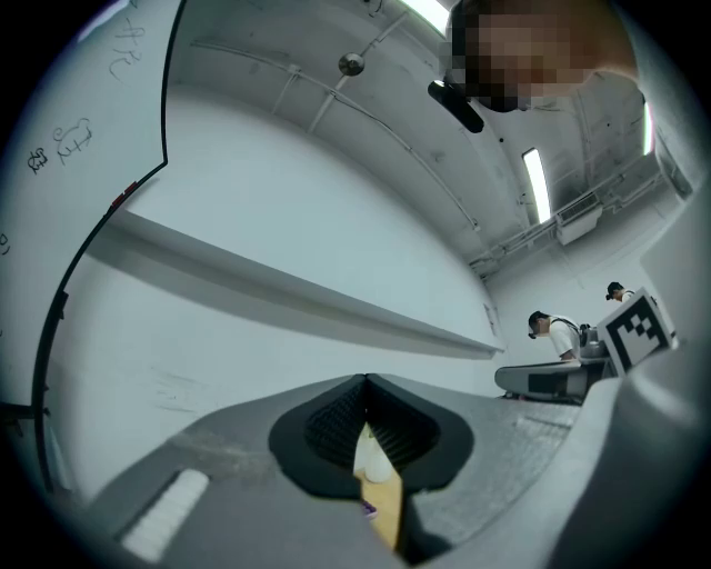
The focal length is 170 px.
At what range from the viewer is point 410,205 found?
6.148 ft

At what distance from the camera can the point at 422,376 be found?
3.194 feet

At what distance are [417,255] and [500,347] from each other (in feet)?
7.437

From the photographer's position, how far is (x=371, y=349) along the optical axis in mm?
823

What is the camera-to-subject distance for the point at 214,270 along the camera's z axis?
0.515 m

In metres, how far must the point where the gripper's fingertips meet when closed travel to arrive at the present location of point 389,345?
0.865

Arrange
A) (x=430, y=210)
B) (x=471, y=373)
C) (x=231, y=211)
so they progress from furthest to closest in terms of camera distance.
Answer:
(x=430, y=210), (x=471, y=373), (x=231, y=211)

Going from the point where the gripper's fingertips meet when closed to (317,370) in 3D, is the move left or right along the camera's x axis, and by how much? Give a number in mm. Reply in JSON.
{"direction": "left", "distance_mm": 175}

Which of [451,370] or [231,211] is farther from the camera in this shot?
[451,370]

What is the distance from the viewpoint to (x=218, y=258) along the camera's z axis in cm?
46.8

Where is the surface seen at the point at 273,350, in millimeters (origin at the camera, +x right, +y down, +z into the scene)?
(-309, 234, 549)

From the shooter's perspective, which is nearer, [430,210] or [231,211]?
[231,211]

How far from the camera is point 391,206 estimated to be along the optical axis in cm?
144.6

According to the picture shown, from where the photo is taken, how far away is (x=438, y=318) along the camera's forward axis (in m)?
1.073

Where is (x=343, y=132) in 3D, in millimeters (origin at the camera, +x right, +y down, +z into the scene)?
(-144, -1446, 1250)

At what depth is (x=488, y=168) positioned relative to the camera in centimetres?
149.4

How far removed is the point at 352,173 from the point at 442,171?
1.195 metres

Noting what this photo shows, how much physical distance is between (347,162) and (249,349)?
62.73 inches

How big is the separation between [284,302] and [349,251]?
37.5cm

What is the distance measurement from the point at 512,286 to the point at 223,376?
13.168 feet

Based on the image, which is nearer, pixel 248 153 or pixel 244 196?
pixel 244 196

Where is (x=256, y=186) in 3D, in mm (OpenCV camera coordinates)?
(-451, -439, 603)

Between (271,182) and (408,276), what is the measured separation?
36.41 inches

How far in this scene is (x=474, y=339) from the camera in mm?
1408

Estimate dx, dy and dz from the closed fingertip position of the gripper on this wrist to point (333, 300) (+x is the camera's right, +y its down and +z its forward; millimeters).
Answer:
(-116, 8, 600)

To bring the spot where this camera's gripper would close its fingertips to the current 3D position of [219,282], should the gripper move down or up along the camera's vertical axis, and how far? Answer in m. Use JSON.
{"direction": "up", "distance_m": 0.066}

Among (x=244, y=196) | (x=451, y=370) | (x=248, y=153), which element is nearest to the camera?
(x=244, y=196)
